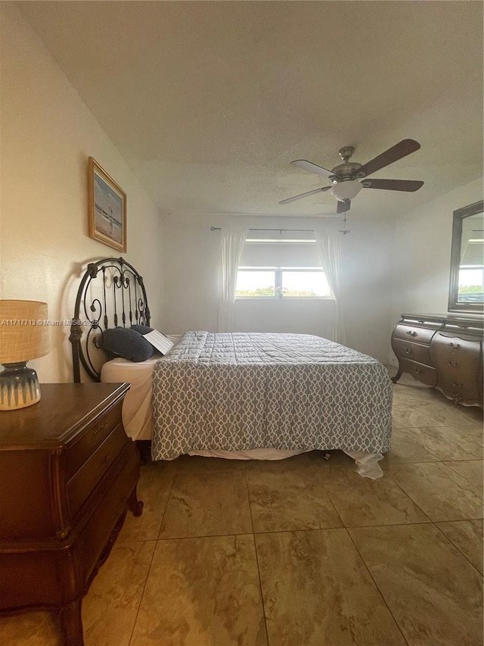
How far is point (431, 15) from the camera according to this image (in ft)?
4.15

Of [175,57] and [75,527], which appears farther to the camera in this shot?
[175,57]

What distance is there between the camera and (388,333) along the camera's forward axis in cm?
457

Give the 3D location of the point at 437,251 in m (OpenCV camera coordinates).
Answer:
(2.63, -0.97, 3.57)

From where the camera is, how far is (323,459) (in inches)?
78.2

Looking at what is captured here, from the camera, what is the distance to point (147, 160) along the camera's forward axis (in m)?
2.58

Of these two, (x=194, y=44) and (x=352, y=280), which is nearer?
(x=194, y=44)

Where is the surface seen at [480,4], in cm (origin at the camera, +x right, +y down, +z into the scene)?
(110, -146, 122)

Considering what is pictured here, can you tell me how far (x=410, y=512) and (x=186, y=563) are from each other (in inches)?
48.9

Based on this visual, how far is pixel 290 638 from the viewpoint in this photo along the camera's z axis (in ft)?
3.10

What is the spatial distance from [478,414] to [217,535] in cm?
288

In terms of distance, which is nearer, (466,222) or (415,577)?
(415,577)

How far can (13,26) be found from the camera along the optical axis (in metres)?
1.21

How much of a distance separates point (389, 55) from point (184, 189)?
2.35 m

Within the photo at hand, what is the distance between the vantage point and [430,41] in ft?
4.56

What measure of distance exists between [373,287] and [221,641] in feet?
15.0

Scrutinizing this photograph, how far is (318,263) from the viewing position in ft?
14.6

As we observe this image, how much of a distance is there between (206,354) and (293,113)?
1.91 metres

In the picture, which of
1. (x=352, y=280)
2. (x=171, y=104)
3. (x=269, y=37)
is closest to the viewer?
(x=269, y=37)

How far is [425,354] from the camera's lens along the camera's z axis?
9.77ft

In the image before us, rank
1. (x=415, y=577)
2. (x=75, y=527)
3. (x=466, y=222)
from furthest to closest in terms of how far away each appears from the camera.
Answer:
(x=466, y=222) → (x=415, y=577) → (x=75, y=527)

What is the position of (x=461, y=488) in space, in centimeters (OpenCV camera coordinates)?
(140, 105, 169)

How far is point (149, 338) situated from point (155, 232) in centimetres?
218
